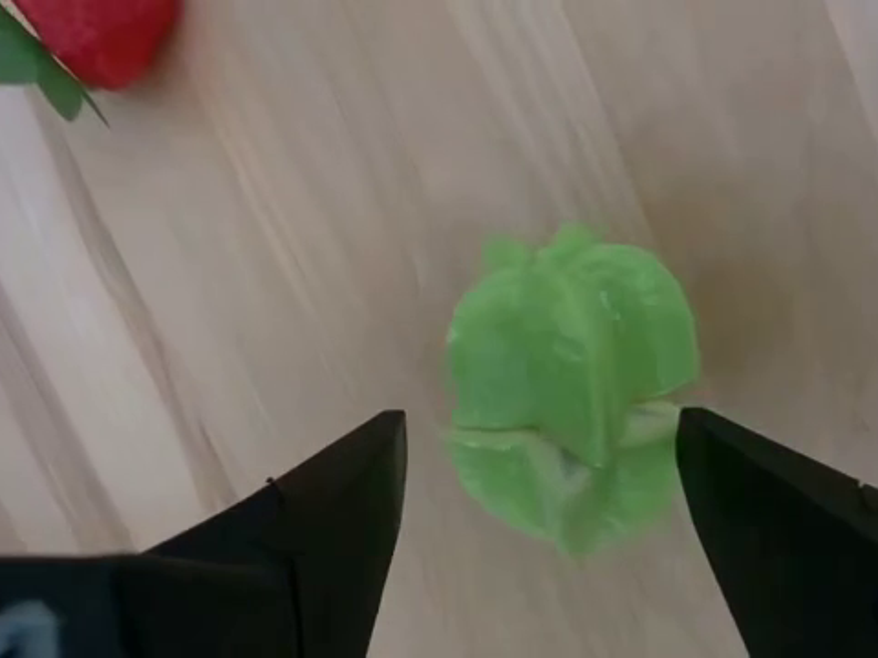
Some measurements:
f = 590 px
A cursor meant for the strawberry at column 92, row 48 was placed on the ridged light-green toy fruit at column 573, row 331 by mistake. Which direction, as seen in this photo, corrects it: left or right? left
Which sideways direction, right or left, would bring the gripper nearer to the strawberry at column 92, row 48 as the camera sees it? left
